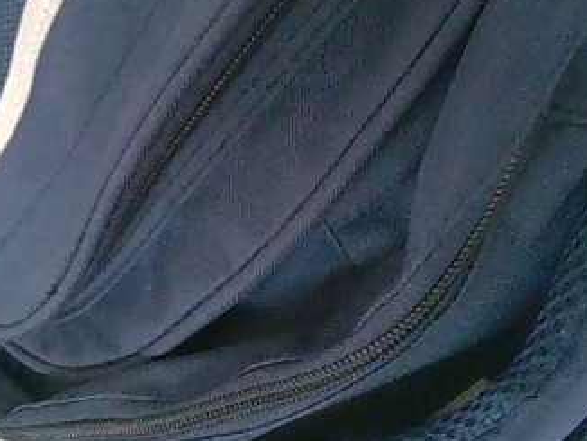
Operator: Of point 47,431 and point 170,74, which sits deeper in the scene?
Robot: Point 47,431 is farther.
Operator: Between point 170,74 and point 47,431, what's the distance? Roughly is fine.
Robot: They're about 111 mm apart.
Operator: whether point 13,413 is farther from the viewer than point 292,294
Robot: Yes.
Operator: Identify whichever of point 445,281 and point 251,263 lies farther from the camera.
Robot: I think point 251,263.
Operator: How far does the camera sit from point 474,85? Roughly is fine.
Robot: Looks like 147 mm.
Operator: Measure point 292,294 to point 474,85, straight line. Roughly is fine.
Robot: Looks like 67 mm.
